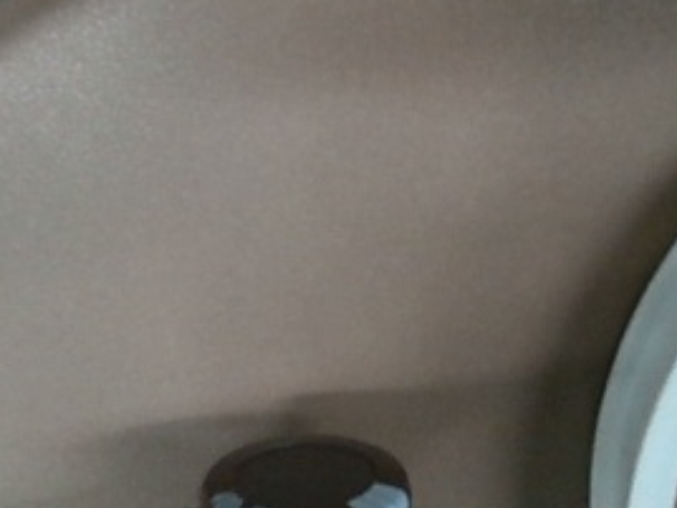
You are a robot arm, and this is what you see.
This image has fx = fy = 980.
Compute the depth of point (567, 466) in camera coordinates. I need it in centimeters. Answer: About 17.2 centimeters from the camera.
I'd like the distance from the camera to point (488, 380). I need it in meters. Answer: Approximately 0.168 meters.
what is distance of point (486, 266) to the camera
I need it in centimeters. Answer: Looks like 16.2 centimeters.
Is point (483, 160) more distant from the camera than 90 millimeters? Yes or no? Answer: yes
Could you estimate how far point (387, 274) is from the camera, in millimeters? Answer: Approximately 163 millimeters.
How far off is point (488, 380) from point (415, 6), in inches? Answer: Just about 2.5 inches.
